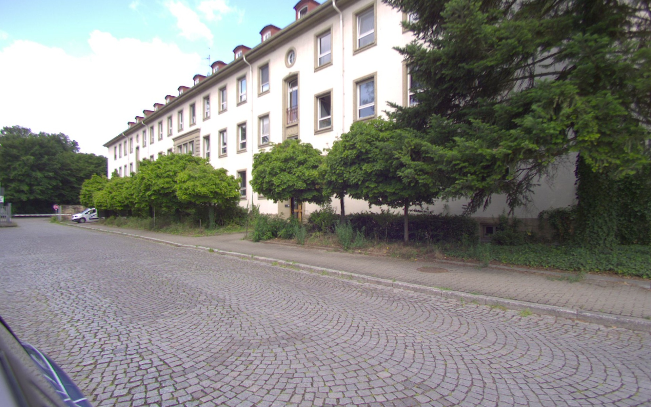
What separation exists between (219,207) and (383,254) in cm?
1543

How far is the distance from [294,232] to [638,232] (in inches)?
448

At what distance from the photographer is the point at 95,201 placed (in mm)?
34810

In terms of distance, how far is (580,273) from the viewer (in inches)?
267

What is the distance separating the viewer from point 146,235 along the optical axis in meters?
21.0

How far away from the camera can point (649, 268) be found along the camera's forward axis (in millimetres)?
6212

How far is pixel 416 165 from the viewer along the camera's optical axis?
303 inches

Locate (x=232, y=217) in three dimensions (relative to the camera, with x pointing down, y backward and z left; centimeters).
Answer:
(98, -2248, 587)

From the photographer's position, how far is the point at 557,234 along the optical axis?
10.8 m

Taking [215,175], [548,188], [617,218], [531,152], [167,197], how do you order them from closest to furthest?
[531,152]
[617,218]
[548,188]
[215,175]
[167,197]

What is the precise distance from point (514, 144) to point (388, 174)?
4166mm

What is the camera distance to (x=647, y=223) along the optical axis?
9.31 metres

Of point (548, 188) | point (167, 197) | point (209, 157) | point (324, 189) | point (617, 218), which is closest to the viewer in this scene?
point (617, 218)

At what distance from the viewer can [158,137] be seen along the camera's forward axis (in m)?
38.9

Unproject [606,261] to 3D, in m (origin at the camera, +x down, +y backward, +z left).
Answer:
(1.13, -6.65, -5.63)

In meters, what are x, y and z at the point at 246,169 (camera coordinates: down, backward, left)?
(-2.31, -24.57, 5.39)

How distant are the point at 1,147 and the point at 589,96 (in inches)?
4041

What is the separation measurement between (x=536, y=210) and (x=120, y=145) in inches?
2195

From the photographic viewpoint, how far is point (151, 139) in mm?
40865

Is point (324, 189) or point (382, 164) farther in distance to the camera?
point (324, 189)

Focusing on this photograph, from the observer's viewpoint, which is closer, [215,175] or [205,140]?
[215,175]

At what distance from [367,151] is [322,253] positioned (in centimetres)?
360
